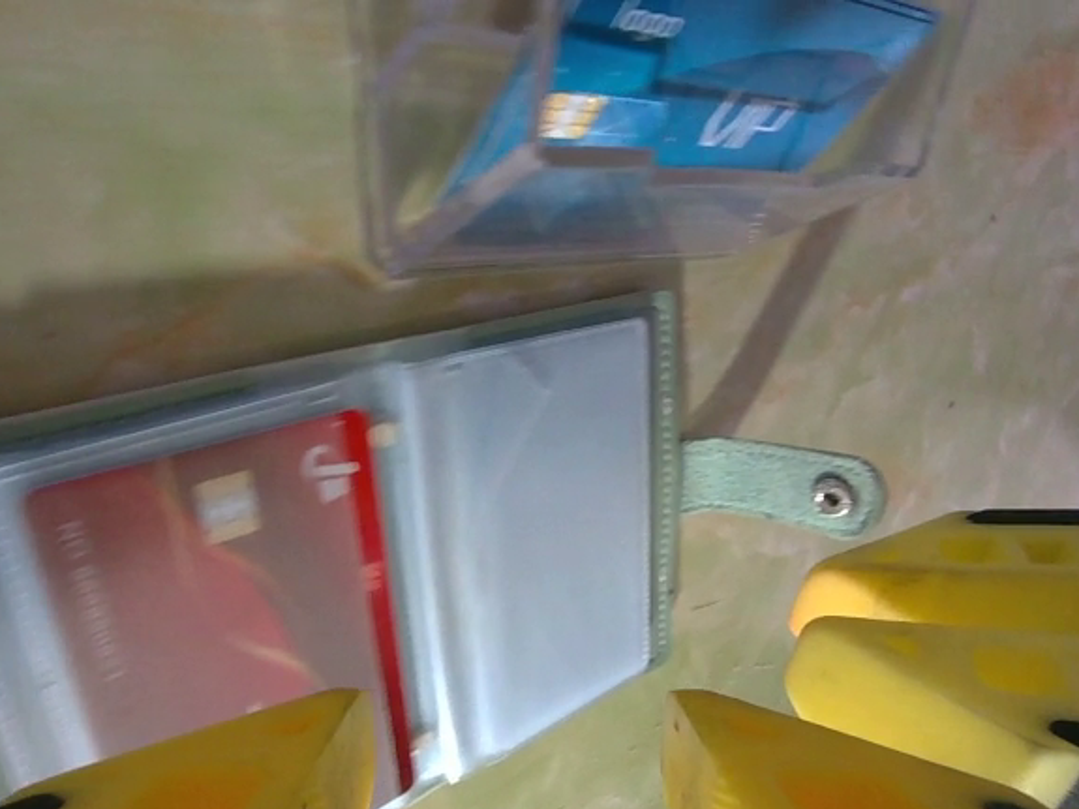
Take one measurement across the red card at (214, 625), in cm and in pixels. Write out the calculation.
Physical size: about 5.4 cm
Edges: (68, 645), (390, 603)
Size in pixels = sqrt((390 - 68)^2 + (645 - 603)^2) = 325 px
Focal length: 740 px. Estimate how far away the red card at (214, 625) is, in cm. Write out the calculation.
Distance = focal length * physical size / size in pixels = 740 * 5.4 / 325 = 12.3 cm
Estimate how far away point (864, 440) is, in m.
0.258
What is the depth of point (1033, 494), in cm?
38.0
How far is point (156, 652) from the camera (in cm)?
11.6
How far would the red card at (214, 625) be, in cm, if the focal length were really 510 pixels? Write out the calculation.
Distance = focal length * physical size / size in pixels = 510 * 5.4 / 325 = 8.5 cm
